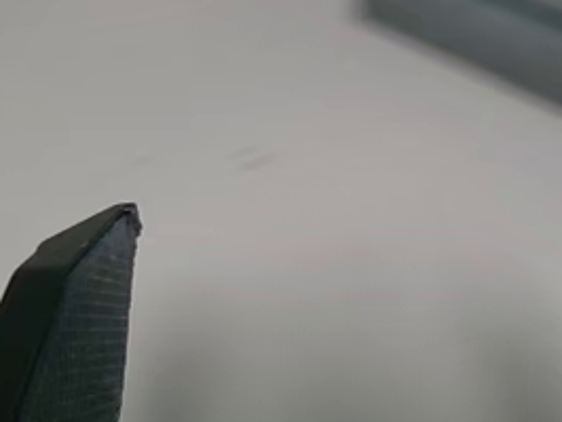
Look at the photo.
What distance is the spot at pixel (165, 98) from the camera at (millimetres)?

307 millimetres.

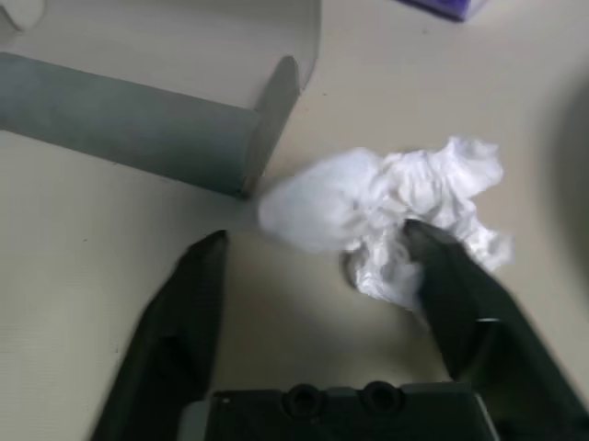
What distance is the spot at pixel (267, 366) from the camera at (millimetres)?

116 millimetres.

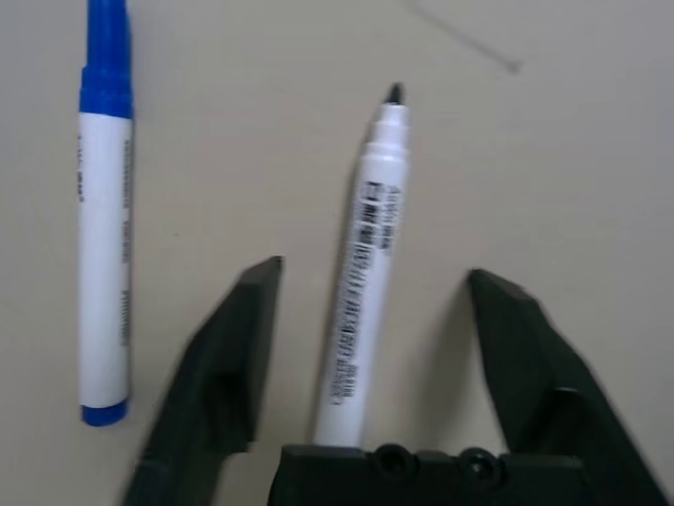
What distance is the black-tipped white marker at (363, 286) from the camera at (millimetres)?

137 millimetres.

